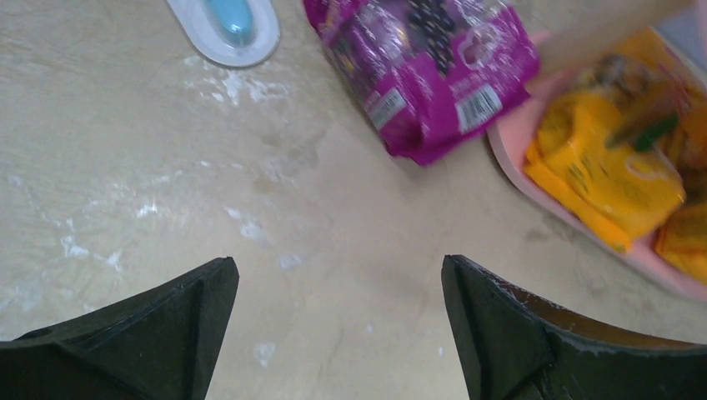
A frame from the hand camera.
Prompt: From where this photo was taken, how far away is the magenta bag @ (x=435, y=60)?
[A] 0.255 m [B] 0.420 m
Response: A

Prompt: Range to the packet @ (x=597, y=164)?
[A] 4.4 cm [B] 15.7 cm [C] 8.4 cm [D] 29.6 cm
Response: D

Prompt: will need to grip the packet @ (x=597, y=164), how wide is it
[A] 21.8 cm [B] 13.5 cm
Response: B

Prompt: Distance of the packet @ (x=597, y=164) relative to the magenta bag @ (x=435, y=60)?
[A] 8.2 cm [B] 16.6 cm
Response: B

